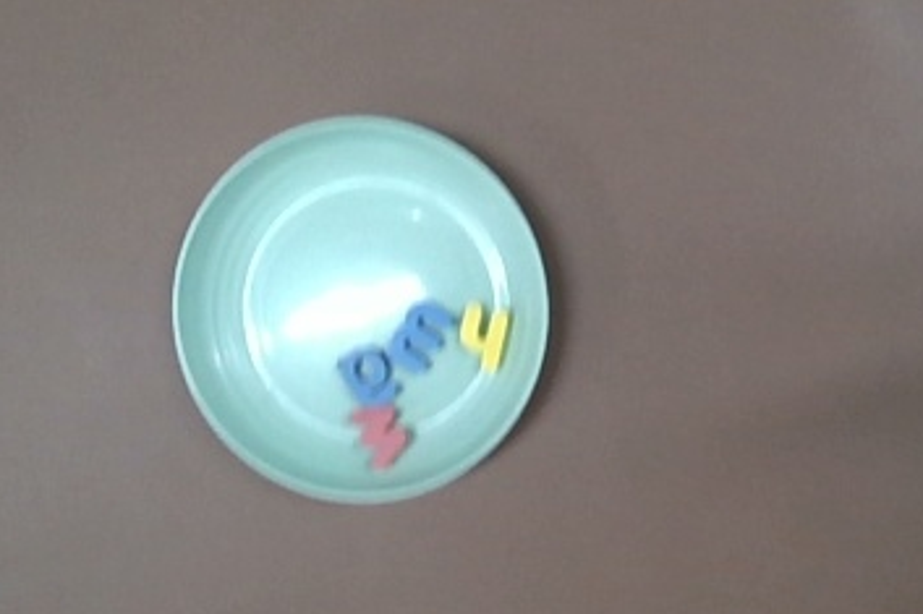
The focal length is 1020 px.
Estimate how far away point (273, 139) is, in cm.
52.4
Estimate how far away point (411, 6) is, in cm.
54.3
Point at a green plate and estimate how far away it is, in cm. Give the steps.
Location: (288, 265)
Endpoints: (362, 116), (362, 502)
Size in pixels = 502 - 116 = 386 px
Real size ≈ 20.2 cm
Depth = focal length · real size / size in pixels = 1020 · 20.2 / 386 = 53.4 cm
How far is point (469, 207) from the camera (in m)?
0.537
